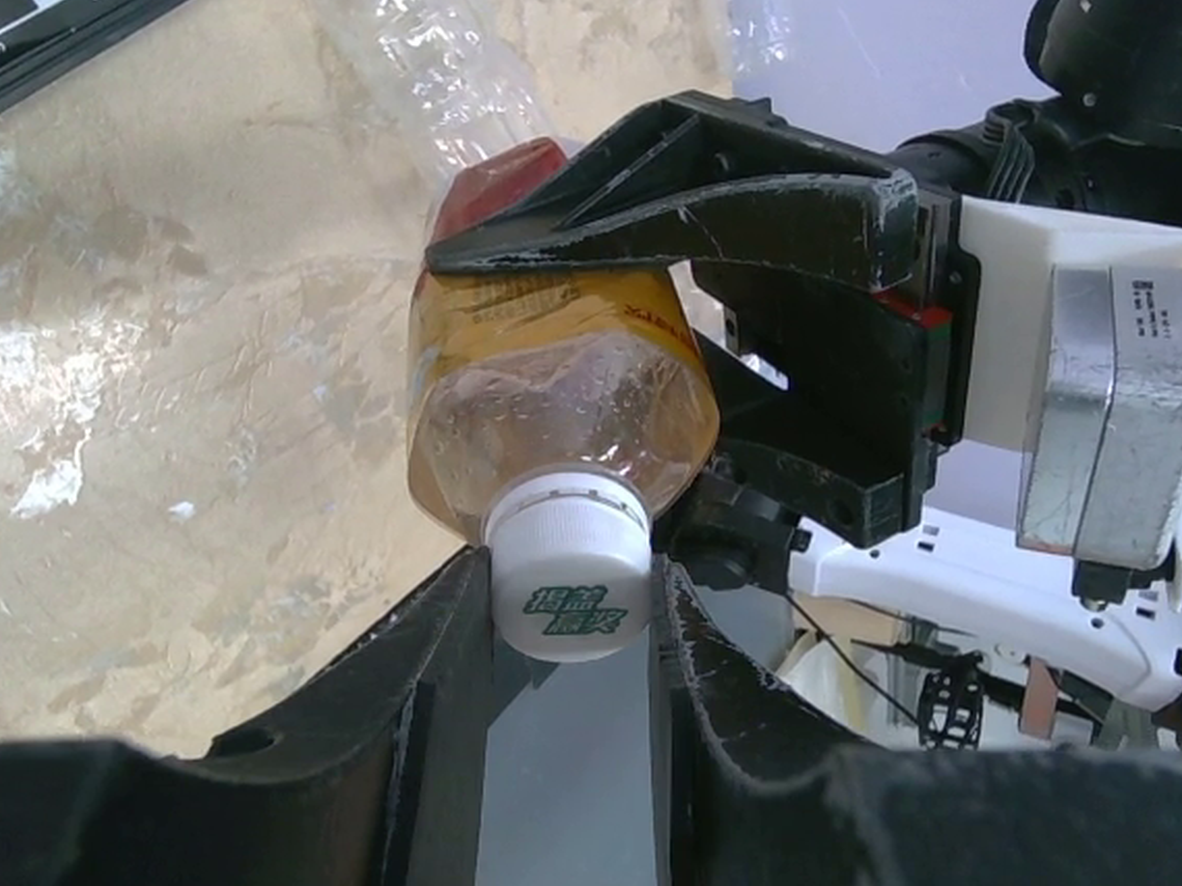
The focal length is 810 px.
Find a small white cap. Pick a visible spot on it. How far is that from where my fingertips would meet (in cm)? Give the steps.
Where the fingertips would meet: at (567, 567), depth ≈ 14.8 cm
Small white cap: at (569, 532), depth ≈ 13.3 cm
Ahead = object depth - fingertip depth = 13.3 - 14.8 = -1.5 cm
Right of the fingertips ≈ 0.1 cm
Down from the fingertips ≈ -0.8 cm
Straight-line distance = sqrt(ahead^2 + right^2 + down^2) = sqrt((-1.5)^2 + 0.1^2 + (-0.8)^2) = 1.7 cm
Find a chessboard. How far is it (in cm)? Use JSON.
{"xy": [30, 1], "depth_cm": 23.1}
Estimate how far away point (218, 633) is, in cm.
33.3
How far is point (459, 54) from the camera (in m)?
0.393
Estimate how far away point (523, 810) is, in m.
0.527
